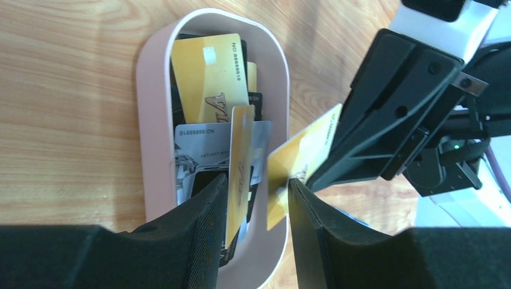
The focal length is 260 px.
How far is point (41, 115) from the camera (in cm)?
12.6
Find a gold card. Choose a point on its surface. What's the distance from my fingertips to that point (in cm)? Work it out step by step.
Where the fingertips would meet: pixel (258, 179), depth ≈ 14.9 cm
Gold card: pixel (208, 64), depth ≈ 16.1 cm
Ahead = object depth − fingertip depth = 16.1 − 14.9 = 1.2 cm
Right of the fingertips ≈ -3.1 cm
Down from the fingertips ≈ -6.9 cm
Total distance = √(ahead² + right² + down²) = √(1.2² + (-3.1)² + (-6.9)²) = 7.7 cm
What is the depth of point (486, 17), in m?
0.160
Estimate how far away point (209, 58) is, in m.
0.160
